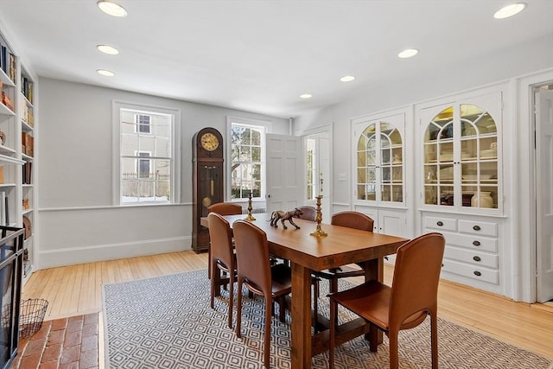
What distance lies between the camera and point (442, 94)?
3.45m

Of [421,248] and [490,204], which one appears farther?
[490,204]

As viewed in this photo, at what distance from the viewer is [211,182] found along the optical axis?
15.8ft

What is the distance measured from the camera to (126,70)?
3.49 metres

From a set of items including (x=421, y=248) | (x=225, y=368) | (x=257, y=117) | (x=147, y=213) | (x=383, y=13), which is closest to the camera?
(x=421, y=248)

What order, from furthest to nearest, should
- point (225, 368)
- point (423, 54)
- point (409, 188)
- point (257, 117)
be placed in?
point (257, 117)
point (409, 188)
point (423, 54)
point (225, 368)

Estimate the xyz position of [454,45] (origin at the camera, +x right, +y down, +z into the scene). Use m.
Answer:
(1.76, -1.38, 2.84)

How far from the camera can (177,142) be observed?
15.6ft

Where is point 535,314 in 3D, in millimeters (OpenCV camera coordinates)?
(2305, 1162, 2557)

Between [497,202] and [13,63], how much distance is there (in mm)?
5157

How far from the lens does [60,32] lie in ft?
8.57

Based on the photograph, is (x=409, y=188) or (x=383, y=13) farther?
(x=409, y=188)

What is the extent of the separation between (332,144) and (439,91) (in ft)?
6.06

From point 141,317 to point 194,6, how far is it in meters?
2.59

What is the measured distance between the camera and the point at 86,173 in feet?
13.4

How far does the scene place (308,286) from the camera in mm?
1698

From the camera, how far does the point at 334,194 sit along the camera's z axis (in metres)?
4.94

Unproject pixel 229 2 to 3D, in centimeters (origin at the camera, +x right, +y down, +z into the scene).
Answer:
(-35, -137, 215)

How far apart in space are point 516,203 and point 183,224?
14.6 feet

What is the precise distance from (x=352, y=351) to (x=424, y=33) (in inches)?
107

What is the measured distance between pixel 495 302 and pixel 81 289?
431 centimetres

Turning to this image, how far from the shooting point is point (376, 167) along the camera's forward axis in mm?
4266

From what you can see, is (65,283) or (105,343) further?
(65,283)
